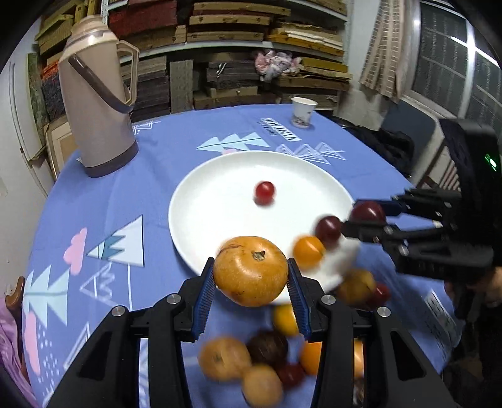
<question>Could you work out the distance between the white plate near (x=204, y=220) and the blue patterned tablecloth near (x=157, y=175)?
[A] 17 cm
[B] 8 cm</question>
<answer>A</answer>
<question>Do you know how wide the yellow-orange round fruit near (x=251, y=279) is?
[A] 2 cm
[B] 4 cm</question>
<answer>B</answer>
